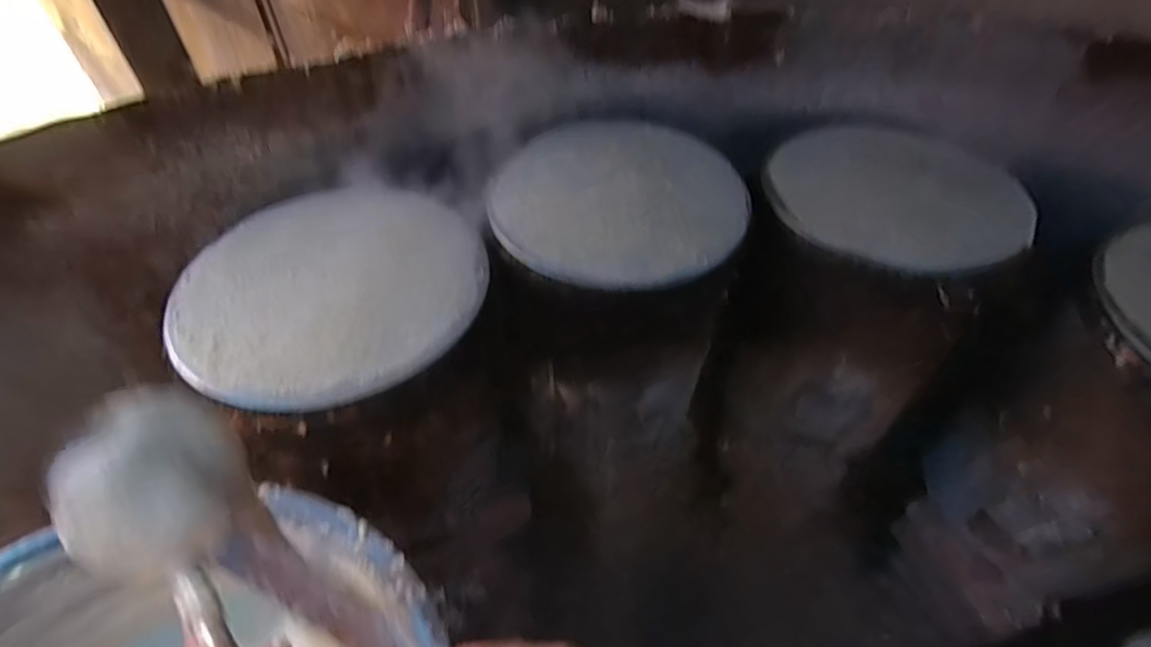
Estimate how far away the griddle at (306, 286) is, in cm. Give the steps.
Opposite edges: (165, 353), (483, 247)
True size ≈ 40.1 cm
Size in pixels = √((483 − 165)² + (353 − 247)²) = 335 px
Focal length ≈ 570 px
Depth = focal length × true size ÷ size in pixels = 570 × 40.1 ÷ 335 = 68.2 cm
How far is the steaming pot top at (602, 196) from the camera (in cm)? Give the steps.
Opposite edges: (484, 201), (749, 201)
True size ≈ 38.6 cm
Size in pixels = 749 − 484 = 265 px
Depth = focal length × true size ÷ size in pixels = 570 × 38.6 ÷ 265 = 83.0 cm
